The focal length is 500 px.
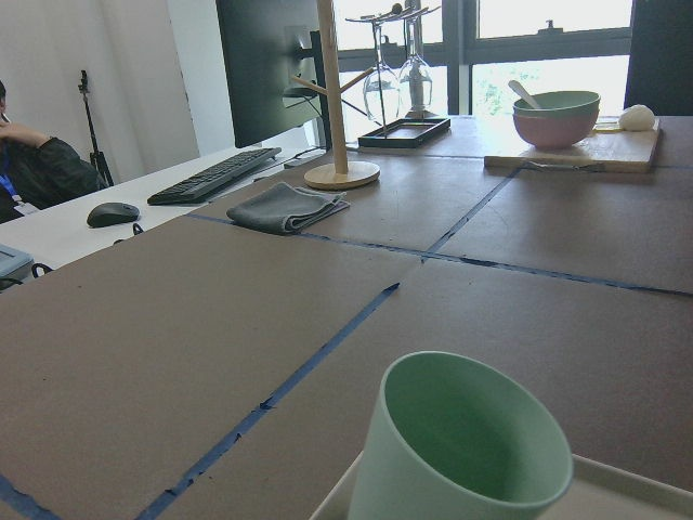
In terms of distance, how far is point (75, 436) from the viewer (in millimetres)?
334

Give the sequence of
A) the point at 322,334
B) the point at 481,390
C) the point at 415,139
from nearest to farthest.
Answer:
the point at 481,390 < the point at 322,334 < the point at 415,139

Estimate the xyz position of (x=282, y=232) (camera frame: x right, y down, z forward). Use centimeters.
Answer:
(-8.2, -3.8, 63.3)

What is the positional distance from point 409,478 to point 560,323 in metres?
0.269

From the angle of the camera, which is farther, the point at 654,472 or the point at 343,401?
the point at 343,401

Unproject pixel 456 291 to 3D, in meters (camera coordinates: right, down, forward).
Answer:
(0.099, 0.026, 0.456)

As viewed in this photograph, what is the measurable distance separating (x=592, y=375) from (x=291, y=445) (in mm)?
203

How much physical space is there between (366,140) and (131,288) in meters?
0.619

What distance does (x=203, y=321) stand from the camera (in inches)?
17.93

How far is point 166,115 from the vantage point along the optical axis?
220.9 centimetres

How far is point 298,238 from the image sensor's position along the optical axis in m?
0.614

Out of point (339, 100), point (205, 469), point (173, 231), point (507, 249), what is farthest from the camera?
point (339, 100)

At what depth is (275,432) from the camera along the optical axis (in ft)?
1.043

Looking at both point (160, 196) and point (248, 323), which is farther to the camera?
point (160, 196)

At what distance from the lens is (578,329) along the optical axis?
0.384 meters

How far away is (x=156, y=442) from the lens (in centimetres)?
32.1

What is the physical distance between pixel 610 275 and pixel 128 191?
3.827ft

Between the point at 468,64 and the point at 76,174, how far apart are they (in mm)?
1804

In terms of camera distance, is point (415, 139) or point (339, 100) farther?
point (415, 139)

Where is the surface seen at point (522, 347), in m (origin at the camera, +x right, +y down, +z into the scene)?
(0.129, 0.062, 0.372)

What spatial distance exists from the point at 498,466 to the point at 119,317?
38.6 cm

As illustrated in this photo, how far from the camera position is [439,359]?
0.718ft

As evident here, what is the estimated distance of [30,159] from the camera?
1.429 meters
